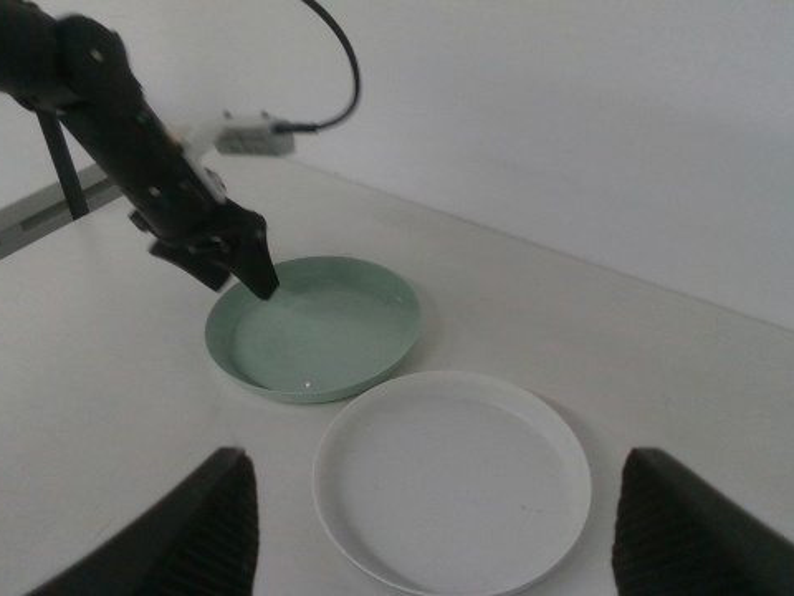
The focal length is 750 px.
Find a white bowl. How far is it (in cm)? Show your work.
Position in the image: (454, 480)
Endpoints: (313, 483), (591, 483)
Size in the image = 591 - 313 = 278 px
True size ~ 18.7 cm
Depth = focal length * true size / size in the image = 750 * 18.7 / 278 = 50.4 cm
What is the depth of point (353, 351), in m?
0.626
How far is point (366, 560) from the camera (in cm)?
46.7
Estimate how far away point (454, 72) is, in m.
0.701
